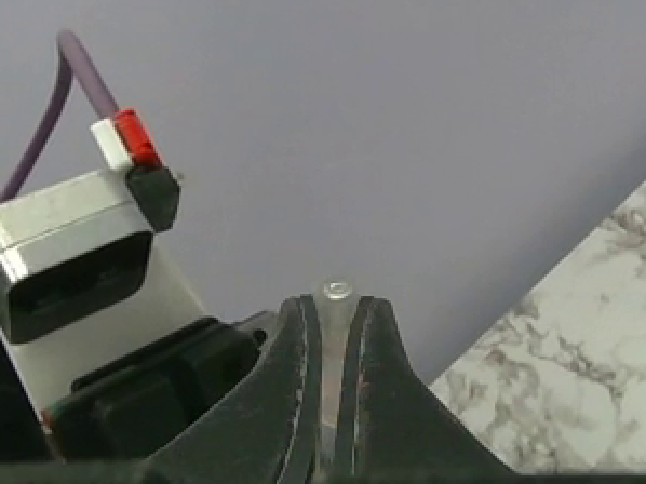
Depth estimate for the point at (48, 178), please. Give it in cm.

69.8 centimeters or so.

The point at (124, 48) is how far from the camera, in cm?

Roughly 67.7 centimeters.

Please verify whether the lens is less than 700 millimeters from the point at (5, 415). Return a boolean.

true

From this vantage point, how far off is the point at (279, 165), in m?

Around 0.734 meters.

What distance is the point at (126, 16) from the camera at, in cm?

I'd estimate 66.9 centimeters.

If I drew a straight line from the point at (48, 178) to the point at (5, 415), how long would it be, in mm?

Close to 392 millimeters.

